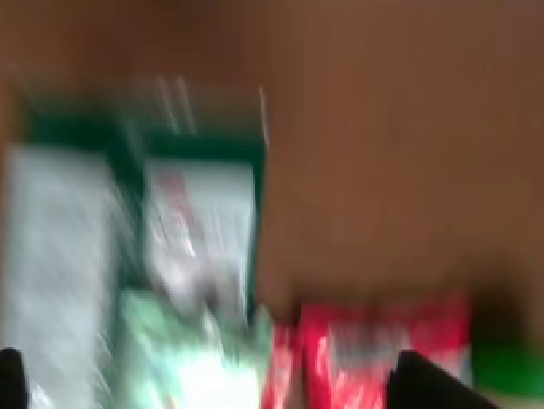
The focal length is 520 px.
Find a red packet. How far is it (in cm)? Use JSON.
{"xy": [355, 338], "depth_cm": 27.4}
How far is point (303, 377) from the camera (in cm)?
29.8
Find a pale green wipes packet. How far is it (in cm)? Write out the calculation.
Position in the image: (190, 379)
Edge pixels: (115, 385), (258, 406)
Apparent span = √((258 - 115)² + (406 - 385)²) = 145 px
Real span ≈ 7.2 cm
Depth = focal length × real span / apparent span = 520 × 7.2 / 145 = 25.8 cm
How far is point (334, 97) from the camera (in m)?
0.313
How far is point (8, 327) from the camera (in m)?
0.258
